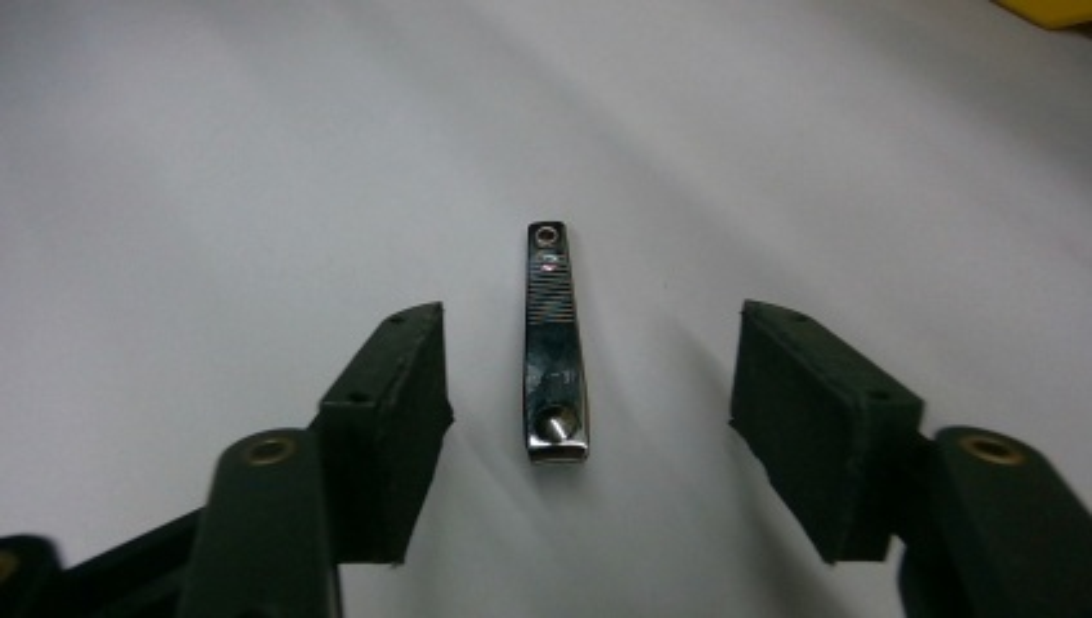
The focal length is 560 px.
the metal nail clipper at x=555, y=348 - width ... 1.0 cm.
